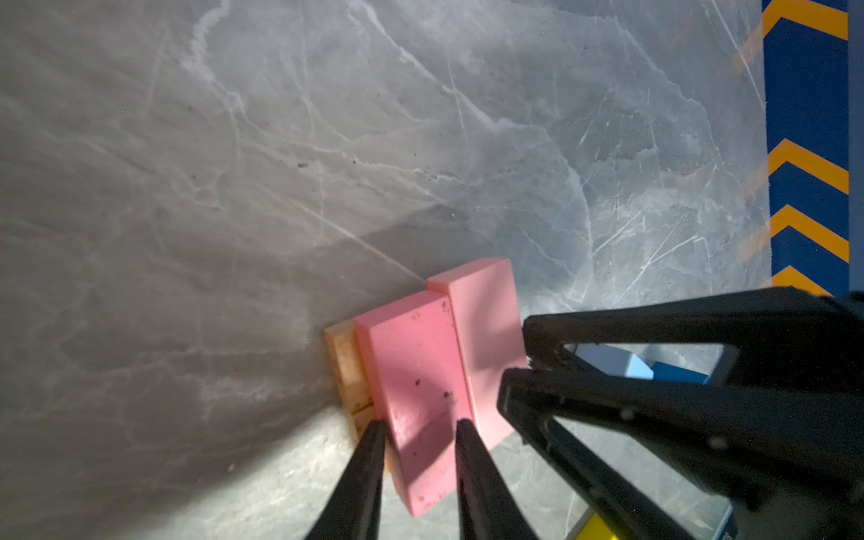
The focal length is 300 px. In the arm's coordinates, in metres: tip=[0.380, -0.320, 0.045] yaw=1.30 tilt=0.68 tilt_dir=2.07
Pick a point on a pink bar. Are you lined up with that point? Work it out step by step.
Pink bar: pixel (406, 332)
Where the gripper would land if it went straight down: (418, 439)
Error right in the image ≈ -0.005 m
Error up in the image ≈ 0.032 m
Image right, in the arm's axes = (cos(yaw), sin(yaw)) = (cos(1.30), sin(1.30)) = (0.267, 0.964)
Image up, in the arm's axes = (-sin(yaw), cos(yaw)) = (-0.964, 0.267)
Move = error right * image right + error up * image up = -0.005 * (0.267, 0.964) + 0.032 * (-0.964, 0.267) = (-0.032, 0.004) m
New position = tip + move = (0.380, -0.320) + (-0.032, 0.004) = (0.348, -0.316) m
Distance to move = sqrt((-0.032)^2 + 0.004^2) = 0.032 m
Lined up (within 0.02 m)? 0.032 >= 0.02, so no
